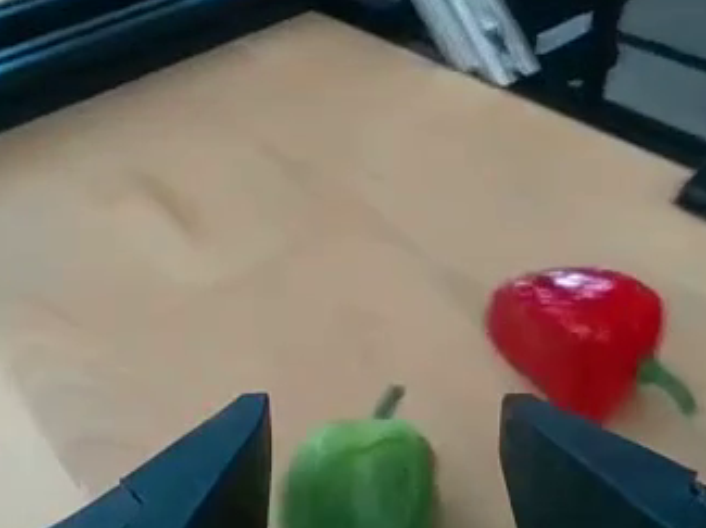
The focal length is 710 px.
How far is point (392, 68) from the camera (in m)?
0.235
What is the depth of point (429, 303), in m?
0.158
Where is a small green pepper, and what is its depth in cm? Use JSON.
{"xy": [359, 518], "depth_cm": 9.7}
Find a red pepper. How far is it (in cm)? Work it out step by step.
Position in the image: (581, 335)
Opposite edges: (501, 353), (661, 336)
Span in pixels = √((661 − 501)² + (353 − 336)²) = 161 px
Real span ≈ 3.0 cm
Distance from the camera = focal length × real span / span in pixels = 710 × 3.0 / 161 = 13.2 cm
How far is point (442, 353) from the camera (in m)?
0.147
